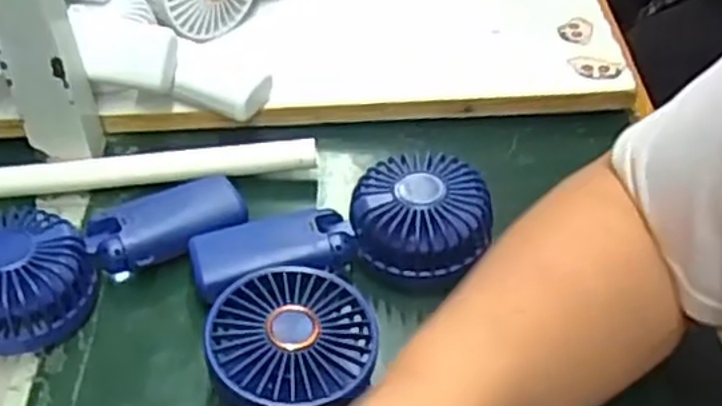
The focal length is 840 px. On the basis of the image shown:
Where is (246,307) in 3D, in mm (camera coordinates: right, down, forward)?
(-60, 55, 435)

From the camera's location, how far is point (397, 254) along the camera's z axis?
19.36 inches

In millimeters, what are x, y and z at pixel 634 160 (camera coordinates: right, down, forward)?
(126, -19, 387)

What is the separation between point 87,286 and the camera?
476 millimetres

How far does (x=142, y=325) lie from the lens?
48.8 cm

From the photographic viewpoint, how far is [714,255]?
350 millimetres

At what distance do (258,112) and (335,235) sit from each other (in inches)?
5.74

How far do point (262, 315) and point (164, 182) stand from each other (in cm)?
16.6

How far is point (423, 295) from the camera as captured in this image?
1.612ft

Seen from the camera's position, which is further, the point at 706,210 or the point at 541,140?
the point at 541,140

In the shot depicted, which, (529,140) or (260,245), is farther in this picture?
(529,140)

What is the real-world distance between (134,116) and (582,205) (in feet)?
1.129

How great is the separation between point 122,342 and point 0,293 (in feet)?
0.235

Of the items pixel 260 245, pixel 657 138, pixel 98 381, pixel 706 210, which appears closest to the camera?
pixel 706 210

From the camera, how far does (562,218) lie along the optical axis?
38.2 centimetres

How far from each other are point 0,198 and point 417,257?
0.284 meters

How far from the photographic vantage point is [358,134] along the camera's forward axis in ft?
2.012

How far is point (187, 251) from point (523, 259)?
0.228m

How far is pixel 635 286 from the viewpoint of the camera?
37.1 cm

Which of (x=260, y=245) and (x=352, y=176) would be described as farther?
(x=352, y=176)

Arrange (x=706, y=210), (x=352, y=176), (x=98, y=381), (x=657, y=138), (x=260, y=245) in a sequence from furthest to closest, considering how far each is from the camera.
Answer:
(x=352, y=176), (x=260, y=245), (x=98, y=381), (x=657, y=138), (x=706, y=210)

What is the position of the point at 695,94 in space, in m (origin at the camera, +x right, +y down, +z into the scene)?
(0.145, -0.047, 0.367)

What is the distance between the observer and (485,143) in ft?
1.991
